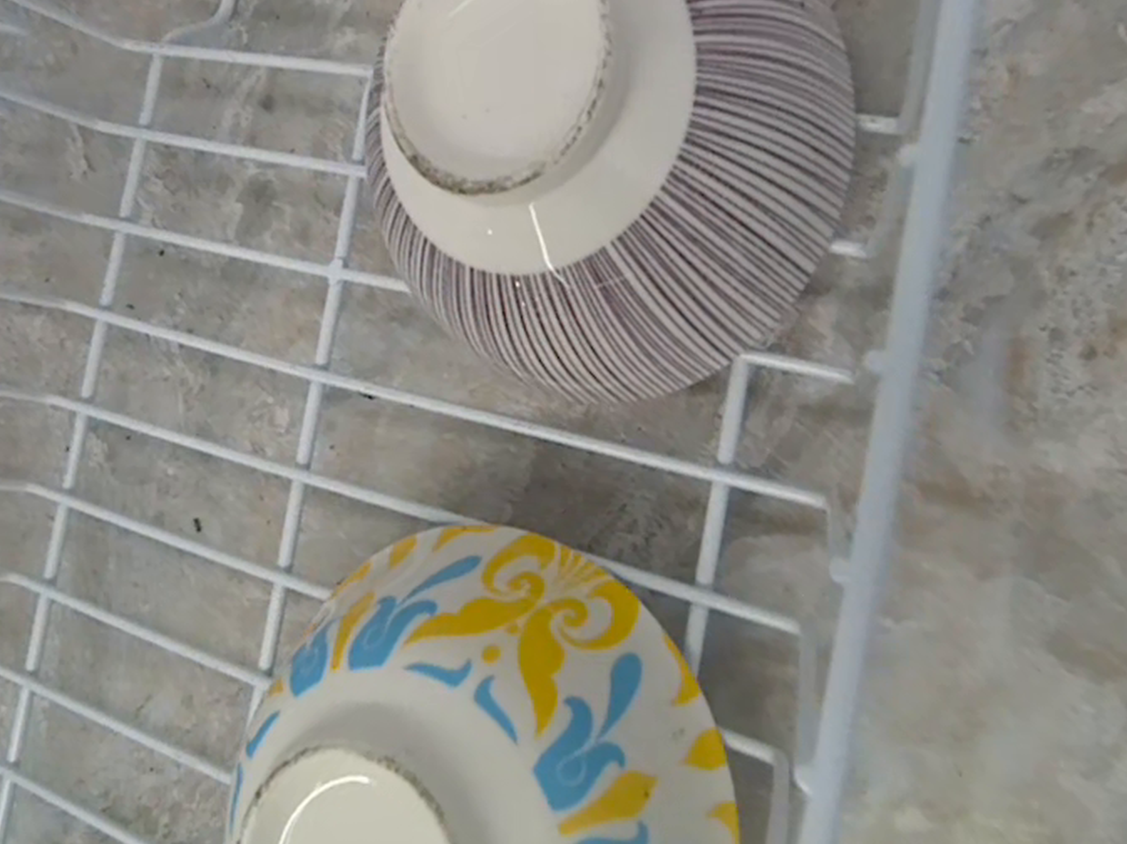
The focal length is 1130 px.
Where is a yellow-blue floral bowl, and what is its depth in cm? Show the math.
Location: (479, 811)
Edges: (230, 827), (737, 827)
Size in the image = 737 - 230 = 507 px
True size ≈ 10.1 cm
Depth = focal length · true size / size in the image = 1130 · 10.1 / 507 = 22.5 cm
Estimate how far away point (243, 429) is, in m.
0.34
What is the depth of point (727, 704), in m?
0.27
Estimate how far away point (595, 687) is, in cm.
22.6
